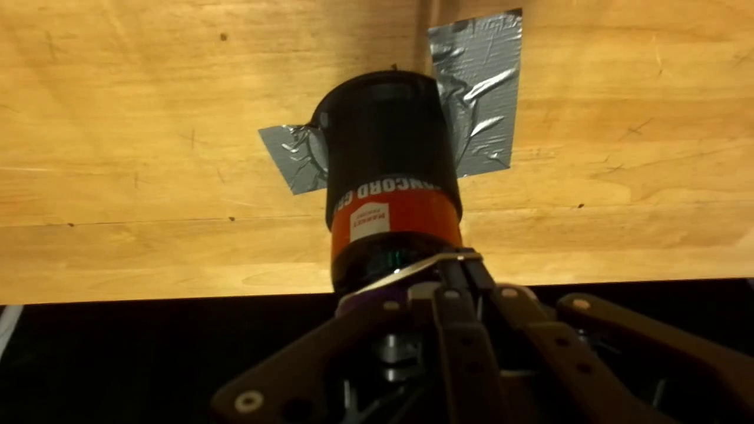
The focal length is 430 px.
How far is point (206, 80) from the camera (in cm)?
24.9
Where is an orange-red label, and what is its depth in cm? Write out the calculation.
Pixel: (399, 204)
Opposite edges: (333, 221), (454, 208)
Span in pixels = √((454 − 333)² + (221 − 208)²) = 122 px
True span ≈ 6.3 cm
Distance from the camera = focal length × true span / span in pixels = 430 × 6.3 / 122 = 22.2 cm
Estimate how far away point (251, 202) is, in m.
0.346
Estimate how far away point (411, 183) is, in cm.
21.8
